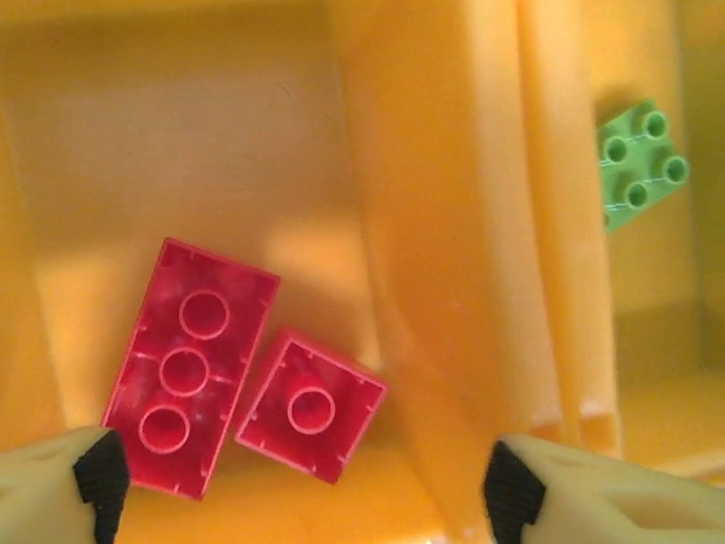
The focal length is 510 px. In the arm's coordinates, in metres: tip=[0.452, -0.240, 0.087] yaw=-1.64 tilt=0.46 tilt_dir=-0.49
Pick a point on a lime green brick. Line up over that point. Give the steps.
Lime green brick: at (642, 168)
Spot straight below the gripper: (270, 389)
Offset right in the picture ≈ 0.125 m
Offset up in the picture ≈ 0.067 m
Picture right, in the arm's axes = (cos(yaw), sin(yaw)) = (cos(-1.64), sin(-1.64)) = (-0.069, -0.998)
Picture up, in the arm's axes = (-sin(yaw), cos(yaw)) = (0.998, -0.069)
Move = offset right × picture right + offset up × picture up = 0.125 × (-0.069, -0.998) + 0.067 × (0.998, -0.069) = (0.058, -0.129) m
New position = tip + move = (0.452, -0.240) + (0.058, -0.129) = (0.510, -0.369) m
Length of the move = √(0.058² + (-0.129)²) = 0.141 m
Lined up already (within 0.02 m)? 0.141 ≥ 0.02, so no
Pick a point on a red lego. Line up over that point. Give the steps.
Red lego: at (208, 304)
Spot straight below the gripper: (270, 389)
Offset right in the picture ≈ -0.017 m
Offset up in the picture ≈ 0.024 m
Picture right, in the arm's axes = (cos(yaw), sin(yaw)) = (cos(-1.64), sin(-1.64)) = (-0.069, -0.998)
Picture up, in the arm's axes = (-sin(yaw), cos(yaw)) = (0.998, -0.069)
Move = offset right × picture right + offset up × picture up = -0.017 × (-0.069, -0.998) + 0.024 × (0.998, -0.069) = (0.025, 0.015) m
New position = tip + move = (0.452, -0.240) + (0.025, 0.015) = (0.477, -0.225) m
Length of the move = √(0.025² + 0.015²) = 0.029 m
Lined up already (within 0.02 m)? 0.029 ≥ 0.02, so no
